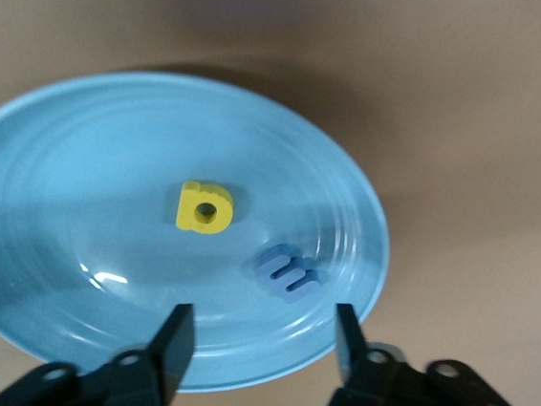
Q: Which horizontal and vertical shift centers the end effector on the blue plate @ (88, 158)?
A: Adjust 8 cm left and 7 cm up.
